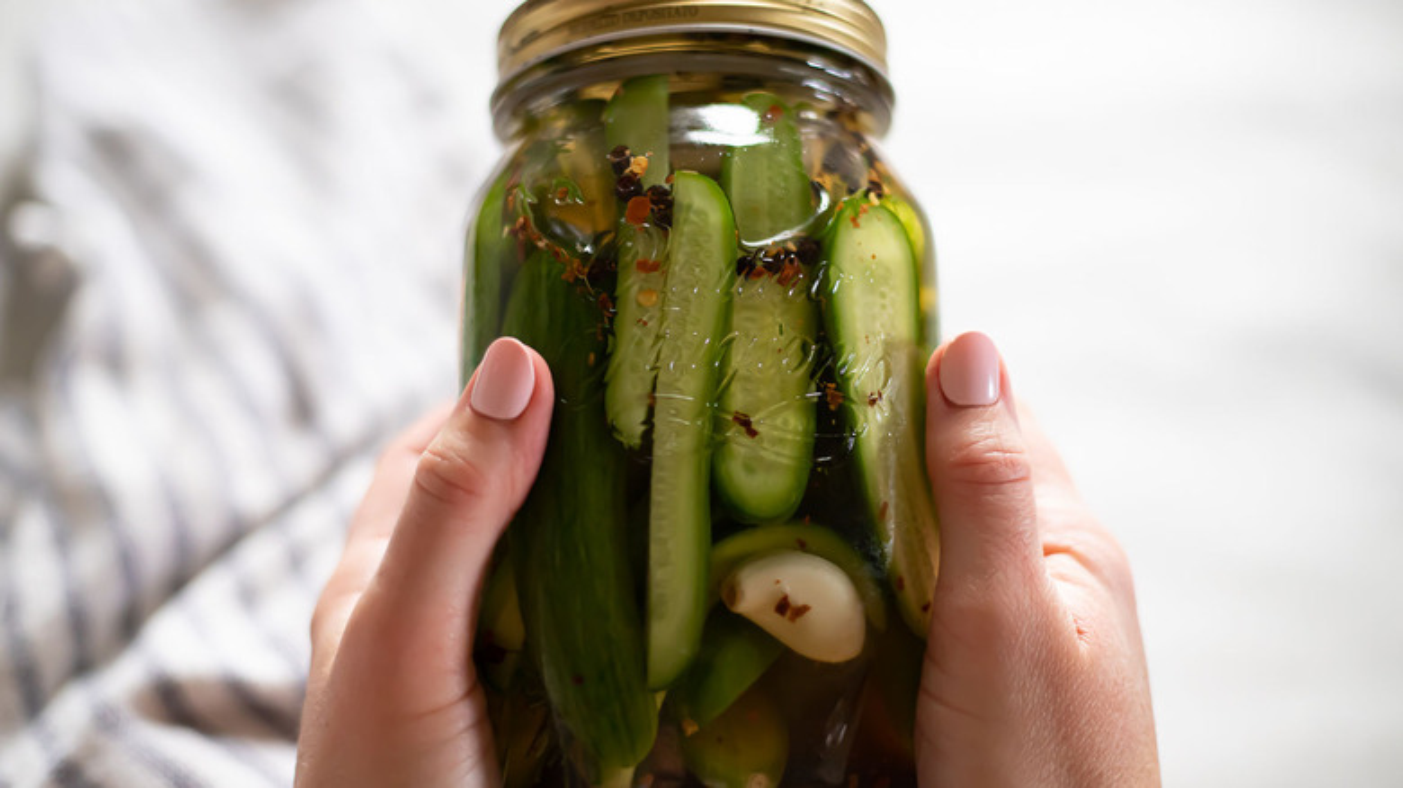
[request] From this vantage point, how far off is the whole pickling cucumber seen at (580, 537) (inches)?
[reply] Approx. 12.1 in.
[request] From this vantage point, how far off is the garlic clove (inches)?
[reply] Approx. 11.8 in.
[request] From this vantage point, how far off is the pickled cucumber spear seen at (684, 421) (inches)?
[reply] Approx. 12.0 in.
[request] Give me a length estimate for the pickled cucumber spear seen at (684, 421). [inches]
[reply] Approx. 3.8 in.
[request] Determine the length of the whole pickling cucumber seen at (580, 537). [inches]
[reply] Approx. 4.0 in.
